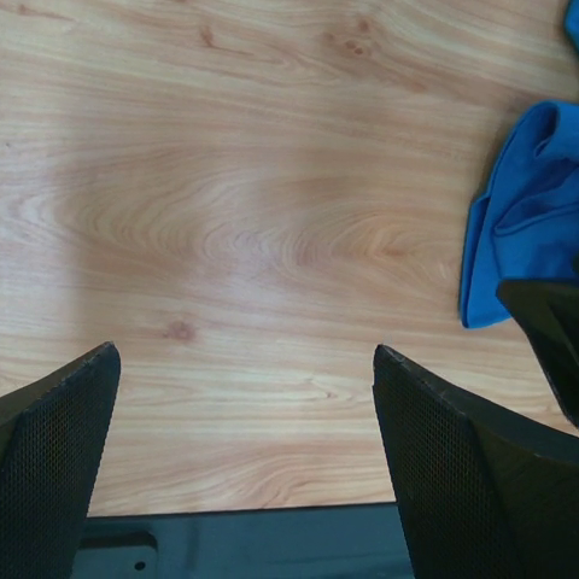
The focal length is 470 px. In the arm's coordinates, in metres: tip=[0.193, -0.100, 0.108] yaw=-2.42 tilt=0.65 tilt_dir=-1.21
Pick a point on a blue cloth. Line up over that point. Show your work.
Blue cloth: at (551, 204)
Where the gripper would land: (195, 284)
Offset right in the image ≈ 0.203 m
Offset up in the image ≈ 0.040 m
Image right, in the arm's axes = (cos(yaw), sin(yaw)) = (cos(-2.42), sin(-2.42)) = (-0.751, -0.661)
Image up, in the arm's axes = (-sin(yaw), cos(yaw)) = (0.661, -0.751)
Move = offset right · image right + offset up · image up = 0.203 · (-0.751, -0.661) + 0.040 · (0.661, -0.751) = (-0.126, -0.164) m
Goal = tip + move = (0.193, -0.100) + (-0.126, -0.164) = (0.067, -0.264) m
Length of the move = √((-0.126)² + (-0.164)²) = 0.207 m
Lined up before moving (within 0.02 m)? 0.207 ≥ 0.02, so no
